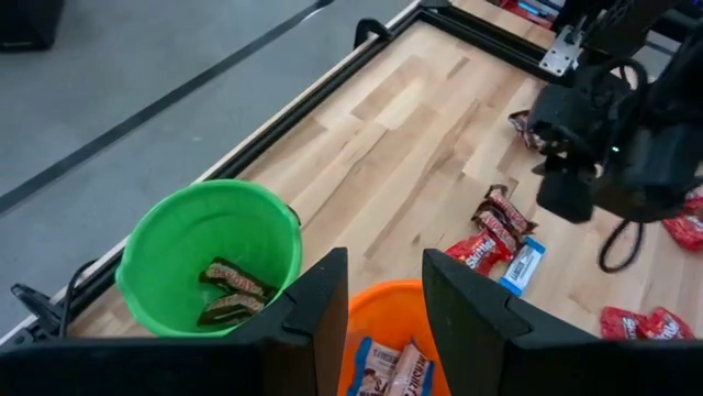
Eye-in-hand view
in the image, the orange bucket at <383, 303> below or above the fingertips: Below.
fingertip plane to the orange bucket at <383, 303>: 0.197 m.
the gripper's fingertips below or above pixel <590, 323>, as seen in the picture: Above.
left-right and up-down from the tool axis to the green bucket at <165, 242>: Left: 0.213 m, down: 0.115 m.
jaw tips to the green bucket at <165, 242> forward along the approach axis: 0.243 m.
